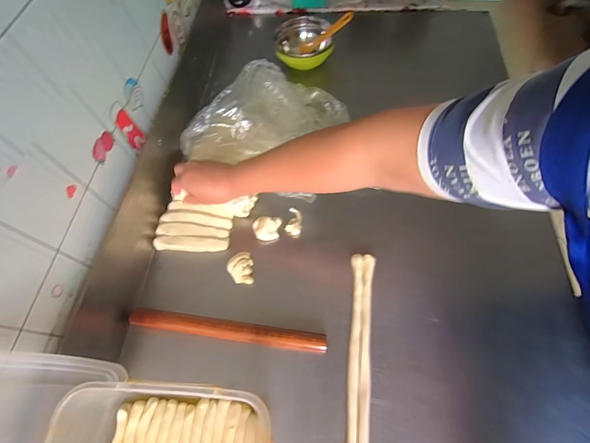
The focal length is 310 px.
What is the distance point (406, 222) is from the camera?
539 mm

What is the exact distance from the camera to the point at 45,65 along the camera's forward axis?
0.388 meters

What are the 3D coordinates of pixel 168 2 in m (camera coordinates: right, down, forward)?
(-0.263, -0.454, 0.650)

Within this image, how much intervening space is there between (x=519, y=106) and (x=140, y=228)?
1.879 ft

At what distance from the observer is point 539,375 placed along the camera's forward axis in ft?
1.419

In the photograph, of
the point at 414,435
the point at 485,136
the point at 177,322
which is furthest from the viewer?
the point at 177,322

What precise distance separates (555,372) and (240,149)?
598 mm

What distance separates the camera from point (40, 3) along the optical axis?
1.234ft

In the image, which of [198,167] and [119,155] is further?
[119,155]

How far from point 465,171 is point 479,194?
25mm

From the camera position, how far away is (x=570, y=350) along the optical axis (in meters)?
0.451

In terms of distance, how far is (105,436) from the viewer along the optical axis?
0.416m

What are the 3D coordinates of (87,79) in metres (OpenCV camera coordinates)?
(-0.298, -0.204, 0.450)

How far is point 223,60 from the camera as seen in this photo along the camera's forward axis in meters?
1.017

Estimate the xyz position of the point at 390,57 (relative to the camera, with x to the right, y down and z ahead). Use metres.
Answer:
(0.309, -0.530, 1.011)

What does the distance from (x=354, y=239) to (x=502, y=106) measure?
0.339m

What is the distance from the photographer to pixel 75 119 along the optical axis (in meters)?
0.440

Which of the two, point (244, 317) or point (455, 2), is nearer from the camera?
point (244, 317)

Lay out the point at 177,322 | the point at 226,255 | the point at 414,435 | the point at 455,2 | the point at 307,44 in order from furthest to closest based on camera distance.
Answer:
the point at 455,2
the point at 307,44
the point at 226,255
the point at 177,322
the point at 414,435

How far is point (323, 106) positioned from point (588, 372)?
2.033 ft

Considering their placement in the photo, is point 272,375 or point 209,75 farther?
point 209,75

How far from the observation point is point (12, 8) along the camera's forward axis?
1.126 ft

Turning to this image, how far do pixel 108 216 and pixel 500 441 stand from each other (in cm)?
65.4
